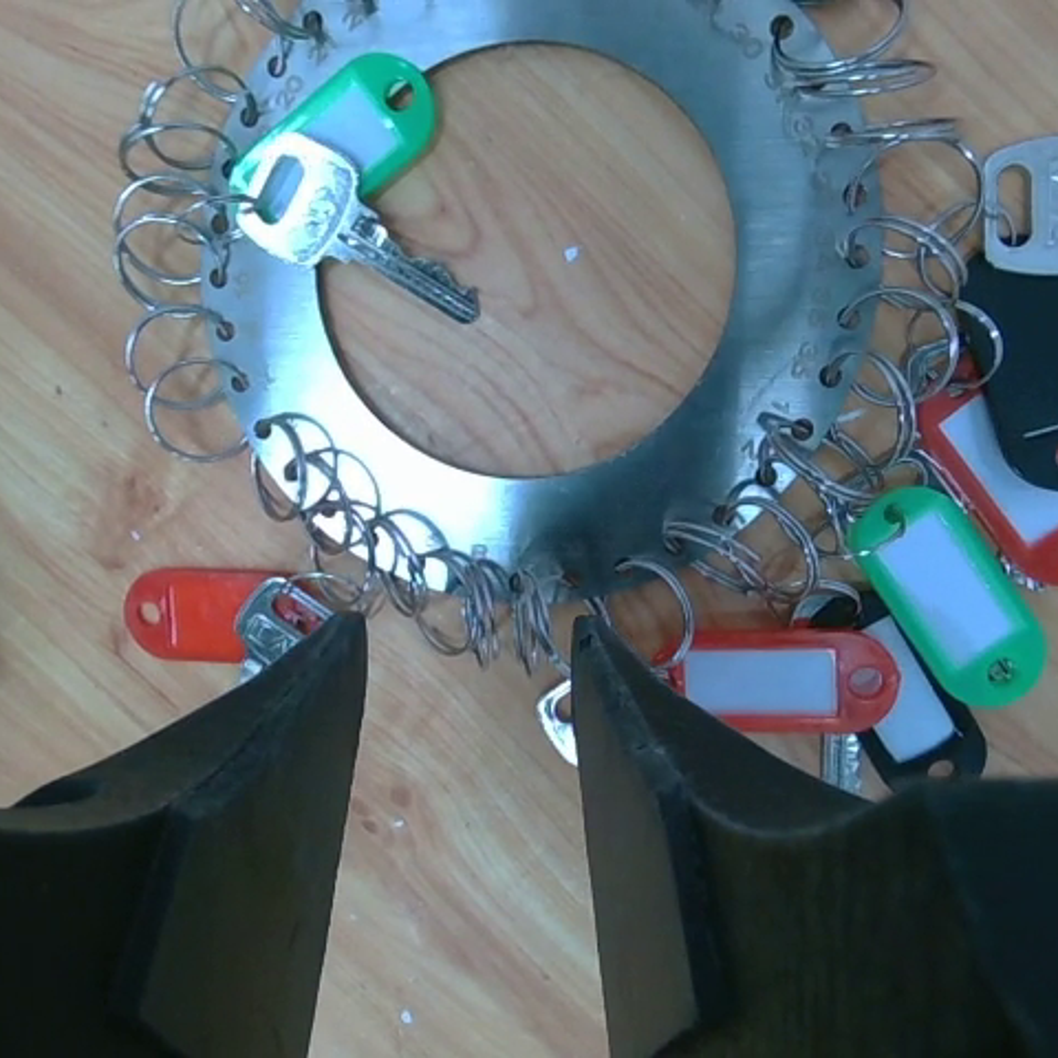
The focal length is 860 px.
Please give distance of the green tag located at (922, 552) from the black tag located at (1054, 397). Give it in centimeters. Just the number.
3.7
would the green tag located at (922, 552) be more than 4.5 cm across
Write 1 for yes and 0 for no.
0
wondering how long the green tag located at (922, 552) is
Give it in centimeters. Just the number.
4.9
